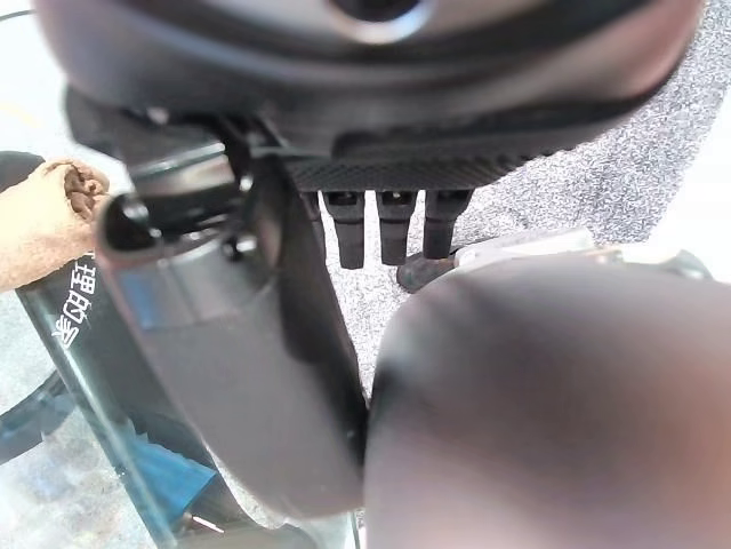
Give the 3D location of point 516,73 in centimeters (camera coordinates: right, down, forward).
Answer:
(2.1, -2.9, 4.7)

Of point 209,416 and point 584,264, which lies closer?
point 209,416

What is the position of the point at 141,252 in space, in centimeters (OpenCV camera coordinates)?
(-3.4, -0.5, 5.3)

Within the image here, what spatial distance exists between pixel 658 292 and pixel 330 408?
0.267 ft

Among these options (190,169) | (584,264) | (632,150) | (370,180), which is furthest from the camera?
(632,150)

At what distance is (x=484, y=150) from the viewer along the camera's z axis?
60 mm

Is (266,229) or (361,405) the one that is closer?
(266,229)

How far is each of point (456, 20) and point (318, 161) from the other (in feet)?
0.098

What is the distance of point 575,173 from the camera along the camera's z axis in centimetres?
55.2

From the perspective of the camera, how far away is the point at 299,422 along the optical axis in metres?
0.073

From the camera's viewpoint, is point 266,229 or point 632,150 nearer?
point 266,229

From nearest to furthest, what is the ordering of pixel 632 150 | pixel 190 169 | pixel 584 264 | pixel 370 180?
pixel 190 169
pixel 370 180
pixel 584 264
pixel 632 150

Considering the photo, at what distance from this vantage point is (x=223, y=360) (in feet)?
0.201

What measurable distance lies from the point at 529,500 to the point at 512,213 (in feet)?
1.941

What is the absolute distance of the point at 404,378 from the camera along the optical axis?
89 mm

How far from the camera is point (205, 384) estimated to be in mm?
64

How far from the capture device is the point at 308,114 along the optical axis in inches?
2.05

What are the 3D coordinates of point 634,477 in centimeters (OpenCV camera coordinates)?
(3.6, 2.6, 4.6)

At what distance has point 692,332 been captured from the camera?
70 mm

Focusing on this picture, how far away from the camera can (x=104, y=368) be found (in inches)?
12.83

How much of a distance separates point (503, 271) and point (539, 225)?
53.8 cm

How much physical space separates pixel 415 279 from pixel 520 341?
0.523m

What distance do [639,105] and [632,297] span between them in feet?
0.174
